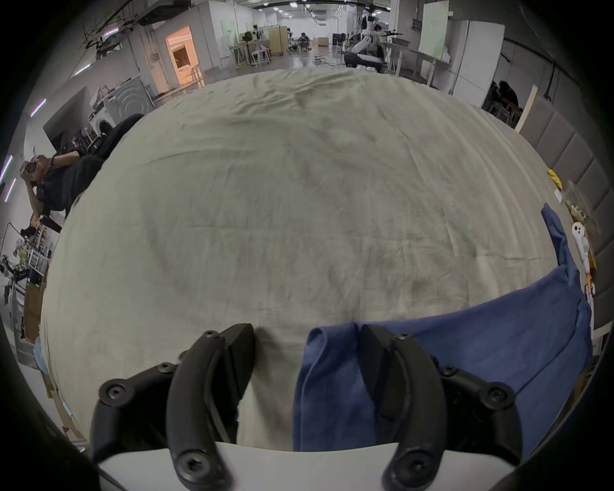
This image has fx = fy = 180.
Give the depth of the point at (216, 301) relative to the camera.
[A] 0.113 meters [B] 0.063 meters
A
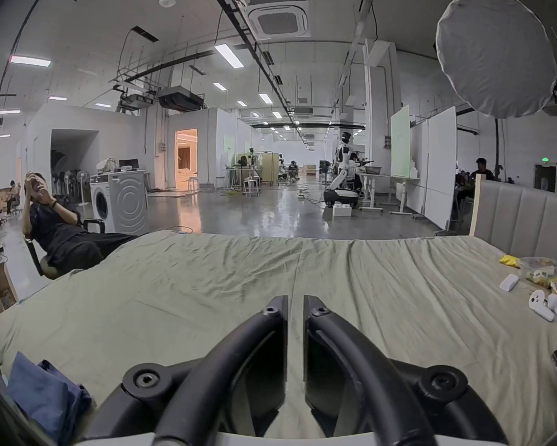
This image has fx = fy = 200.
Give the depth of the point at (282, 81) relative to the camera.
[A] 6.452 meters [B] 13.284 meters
A
